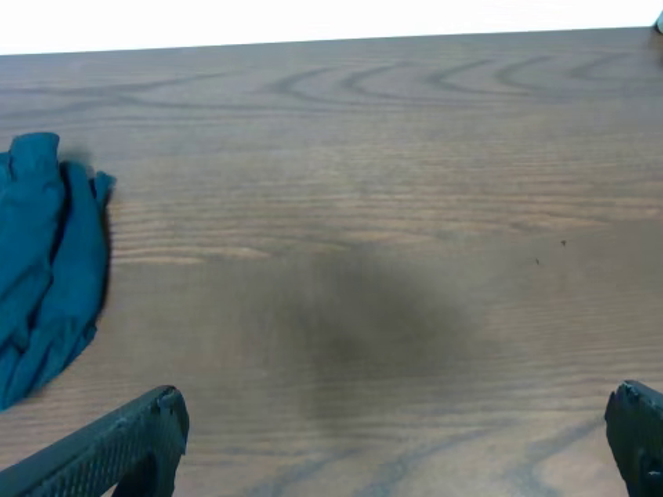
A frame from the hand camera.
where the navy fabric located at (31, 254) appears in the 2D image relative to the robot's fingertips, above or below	above
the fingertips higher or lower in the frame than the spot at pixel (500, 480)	higher
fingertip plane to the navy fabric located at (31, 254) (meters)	0.265
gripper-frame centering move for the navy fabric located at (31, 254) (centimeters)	left by 31.2, down by 9.8
